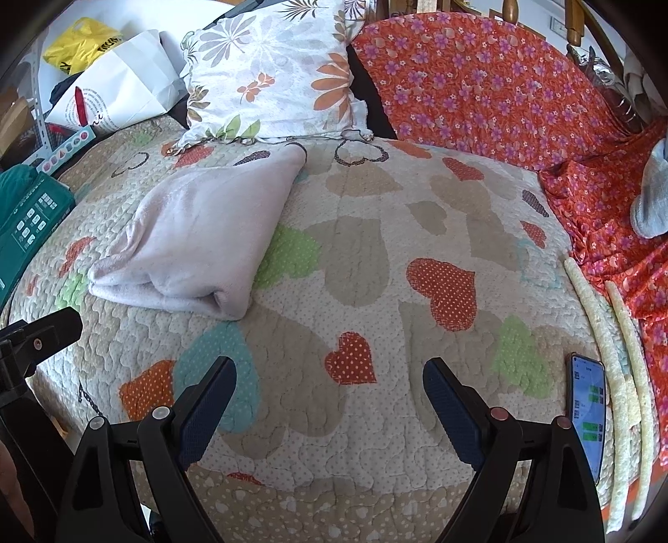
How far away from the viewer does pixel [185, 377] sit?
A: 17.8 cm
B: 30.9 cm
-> A
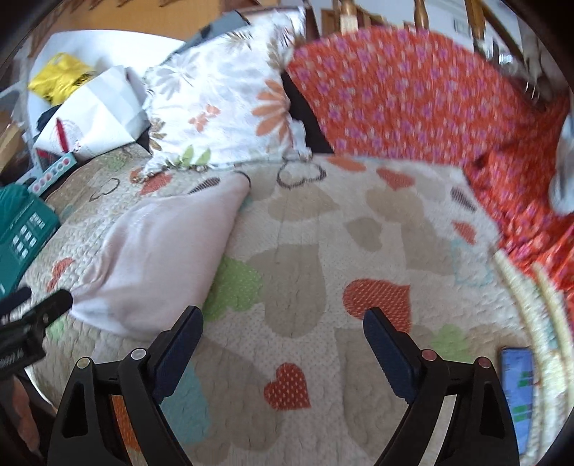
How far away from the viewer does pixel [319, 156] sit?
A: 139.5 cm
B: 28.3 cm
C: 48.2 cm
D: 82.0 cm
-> C
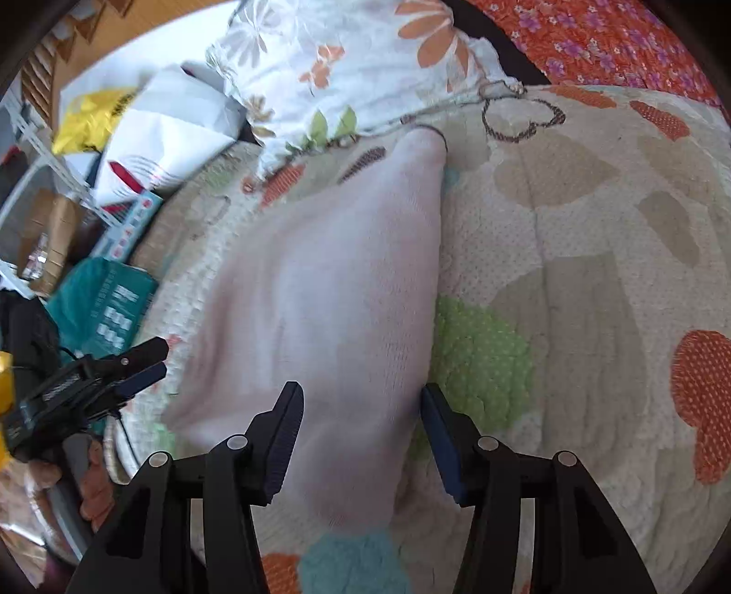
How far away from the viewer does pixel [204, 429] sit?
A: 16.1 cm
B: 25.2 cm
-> A
